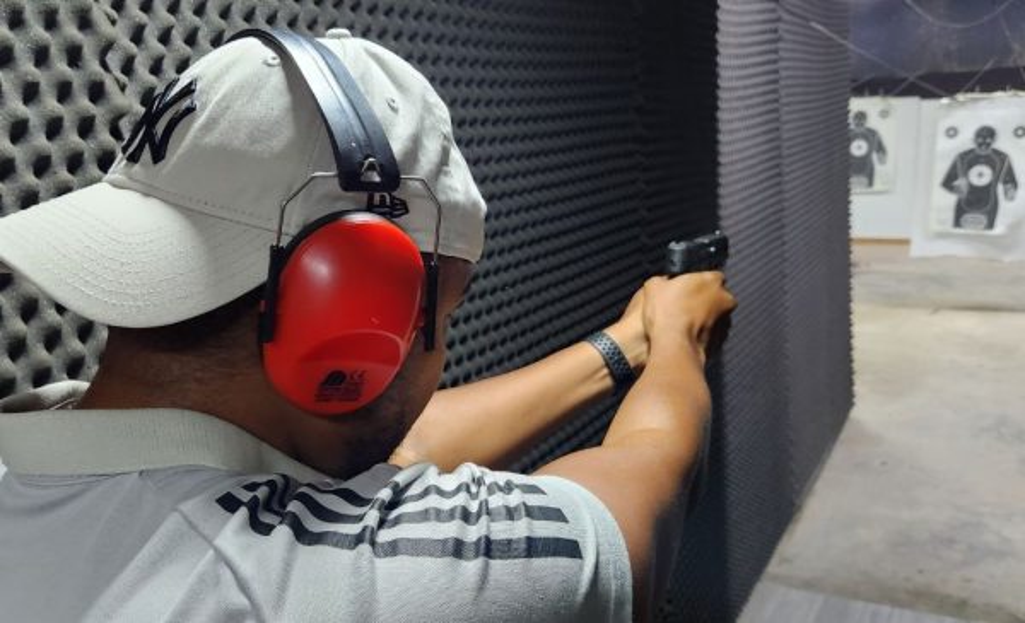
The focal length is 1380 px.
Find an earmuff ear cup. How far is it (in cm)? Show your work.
Position in the image: (344, 313)
Edge pixels: (310, 412), (378, 217)
Size in pixels = √((378 - 310)² + (412 - 217)²) = 207 px
Real size ≈ 10.8 cm
Distance = focal length · real size / size in pixels = 1380 · 10.8 / 207 = 72.0 cm
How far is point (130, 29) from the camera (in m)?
0.89
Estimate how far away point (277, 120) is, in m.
0.72
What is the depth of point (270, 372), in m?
0.73
